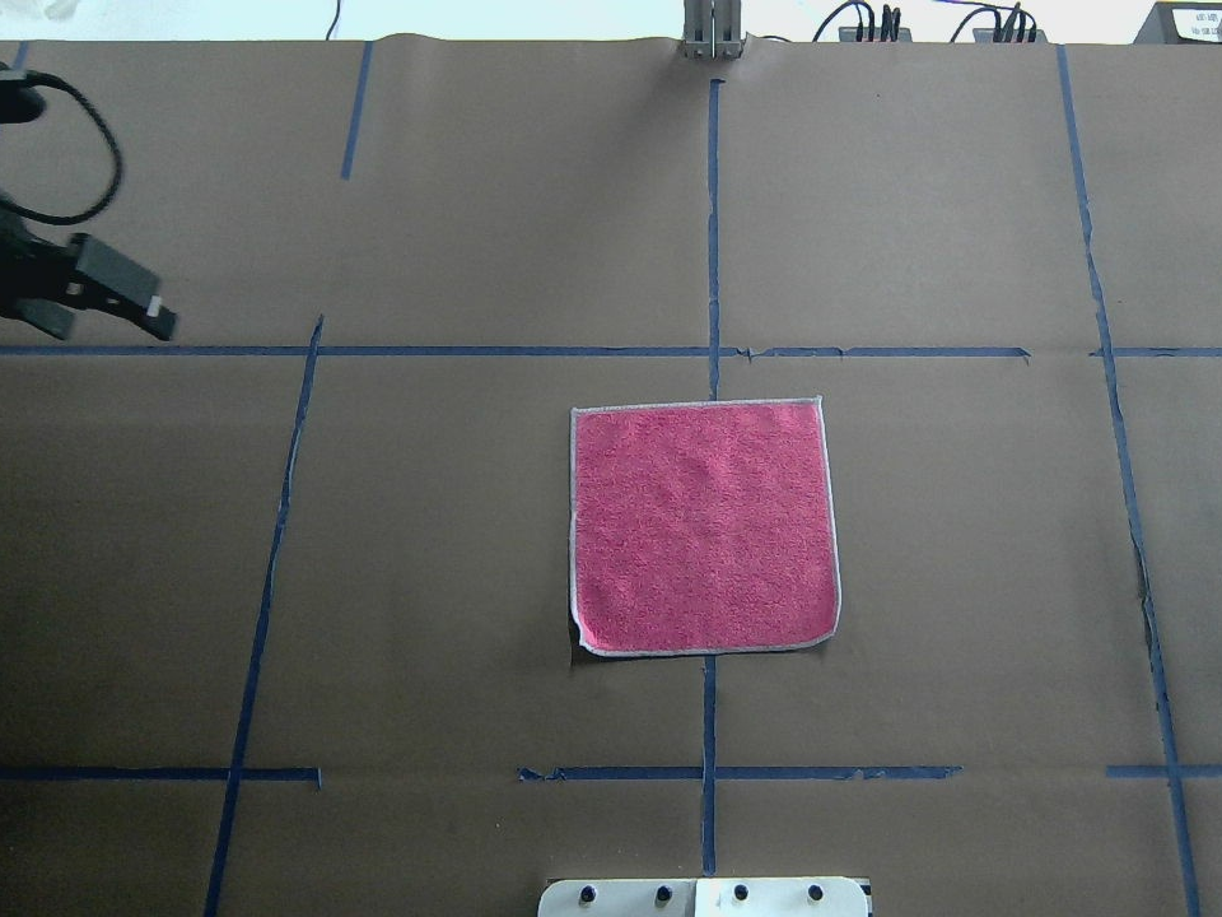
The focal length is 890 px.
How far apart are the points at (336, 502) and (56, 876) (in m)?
0.362
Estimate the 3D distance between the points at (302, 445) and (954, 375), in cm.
64.0
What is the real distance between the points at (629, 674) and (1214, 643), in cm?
52.3
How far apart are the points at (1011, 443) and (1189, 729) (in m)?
0.293
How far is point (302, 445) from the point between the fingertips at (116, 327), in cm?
21.7
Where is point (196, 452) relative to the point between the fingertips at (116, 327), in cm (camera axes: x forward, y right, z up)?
19.4, -5.7, -9.1
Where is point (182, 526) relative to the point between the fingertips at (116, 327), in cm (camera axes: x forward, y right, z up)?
16.6, -5.4, -16.0
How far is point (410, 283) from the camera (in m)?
0.923
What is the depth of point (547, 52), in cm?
102.9
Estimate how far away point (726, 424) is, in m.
0.863
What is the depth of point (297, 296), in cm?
91.2
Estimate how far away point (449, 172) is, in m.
0.971
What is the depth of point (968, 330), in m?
0.905
